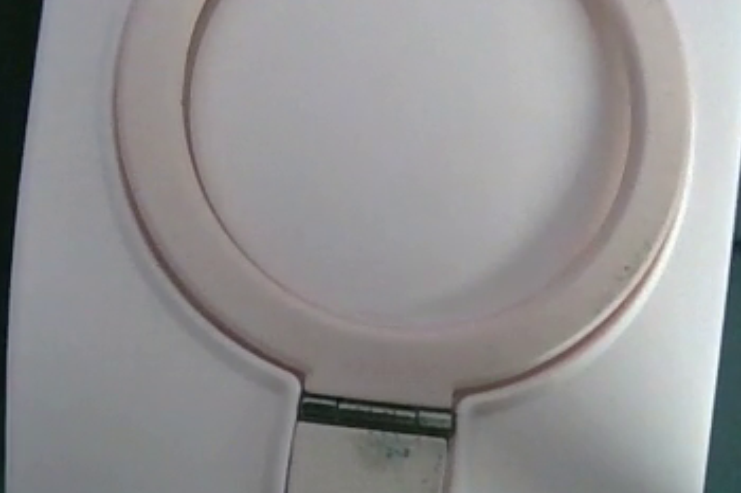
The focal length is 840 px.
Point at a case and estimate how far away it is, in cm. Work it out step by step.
Location: (382, 483)
Edges: (16, 246), (719, 321)
Apparent span = sqrt((719 - 16)^2 + (321 - 246)^2) = 707 px
True span ≈ 6.8 cm
Distance = focal length * true span / apparent span = 840 * 6.8 / 707 = 8.1 cm
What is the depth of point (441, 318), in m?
0.08
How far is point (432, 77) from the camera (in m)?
0.08
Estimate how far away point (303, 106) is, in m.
0.08
